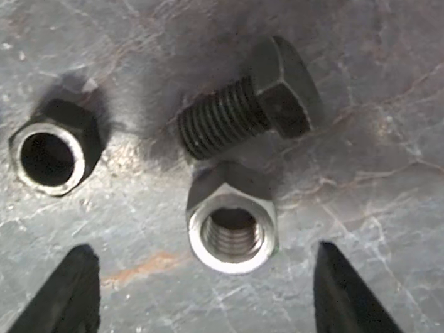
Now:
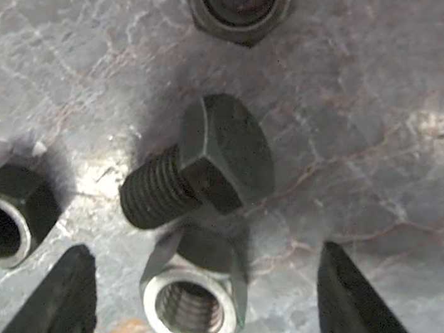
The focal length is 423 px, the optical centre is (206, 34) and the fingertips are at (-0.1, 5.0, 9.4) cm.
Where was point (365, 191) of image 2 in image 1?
[389, 133]
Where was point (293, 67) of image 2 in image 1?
[342, 20]
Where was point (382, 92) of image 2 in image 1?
[414, 46]
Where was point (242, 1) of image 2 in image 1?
out of view
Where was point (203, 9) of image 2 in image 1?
out of view
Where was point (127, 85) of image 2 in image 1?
[187, 27]
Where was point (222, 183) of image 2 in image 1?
[294, 108]
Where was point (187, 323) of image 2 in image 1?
[222, 248]
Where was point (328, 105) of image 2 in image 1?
[367, 55]
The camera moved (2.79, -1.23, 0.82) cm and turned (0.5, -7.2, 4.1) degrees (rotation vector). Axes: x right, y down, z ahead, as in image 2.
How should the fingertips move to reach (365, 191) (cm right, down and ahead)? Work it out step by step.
Match in image 1: (389, 133)
Lens distortion: small
With the camera's turn undone = (389, 133) rotated by (-0.5, 7.2, -4.1) degrees = (464, 127)
Disparity in x = 464 − 365 = 99 px
Pixels from centre = 464 − 206 = 258 px
Depth = (focal length × move right − pixels from centre × move ahead) / disparity = (423 × 2.79 − 258 × 0.82) / 99 = (1180.17 − 211.56) / 99 = 968.61 / 99 = 9.8 cm
Right of the camera ≈ 3.7 cm
Down from the camera ≈ 3.4 cm
Offset = (right, down, depth) − fingertips = (3.7, 3.4, 9.8) − (-0.1, 5.0, 9.4) = (3.8, -1.6, 0.4) cm
Would closing now pinch that exact spot? maybe
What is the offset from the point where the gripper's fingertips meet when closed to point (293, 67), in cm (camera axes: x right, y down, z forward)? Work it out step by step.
Match in image 1: (342, 20)
Lens distortion: small
With the camera's turn undone = (342, 20) rotated by (-0.5, 7.2, -4.1) degrees = (402, 11)
Disparity in x = 402 − 293 = 109 px
Pixels from centre = 402 − 206 = 196 px
Depth = (focal length × move right − pixels from centre × move ahead) / disparity = (423 × 2.79 − 196 × 0.82) / 109 = (1180.17 − 160.72) / 109 = 1019.45 / 109 = 9.4 cm
Right of the camera = (x − centre x) × depth / focal length = (293 − 206) × 9.4 / 423 = 1.9 cm
Down from the camera = (y − centre y) × depth / focal length = (67 − 34) × 9.4 / 423 = 0.7 cm
Offset = (right, down, depth) − fingertips = (1.9, 0.7, 9.4) − (-0.1, 5.0, 9.4) = (2.0, -4.3, 0.0) cm
Would closing now pinch that exact spot? no
